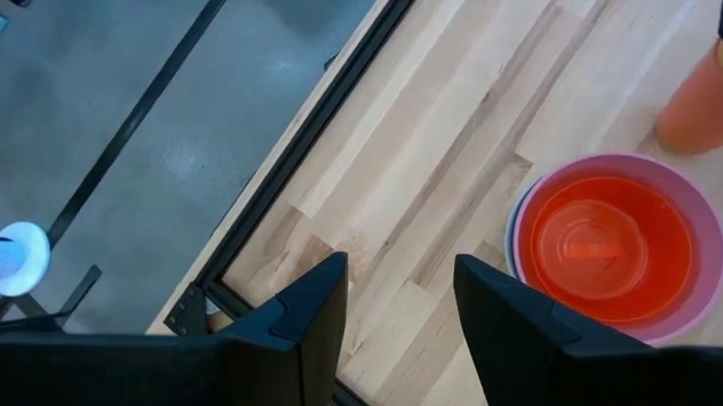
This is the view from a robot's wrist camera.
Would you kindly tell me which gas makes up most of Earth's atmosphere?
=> Nitrogen makes up most of Earth's atmosphere.
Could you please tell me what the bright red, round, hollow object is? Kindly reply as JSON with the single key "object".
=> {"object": "bowl"}
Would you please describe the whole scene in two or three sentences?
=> The view looks down at a light wooden tabletop with a black strip along its edge, and a smooth grey floor lies beyond it. A red bowl is nested in a pink one with a bluish rim beneath, and part of an orange object shows nearby. Two dark gripper fingers reach in from the bottom.
What depth would a depth sensor at the camera report for the red bowl at <610, 236>? I need it in inches.
=> approx. 13.3 inches
Work out whether pixel <245, 25> or pixel <523, 361> is the more distant one.
=> pixel <245, 25>
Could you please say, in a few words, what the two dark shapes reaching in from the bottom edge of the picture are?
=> The gripper's fingers
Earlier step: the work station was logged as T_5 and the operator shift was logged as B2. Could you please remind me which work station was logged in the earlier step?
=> The work station was logged as T_5.
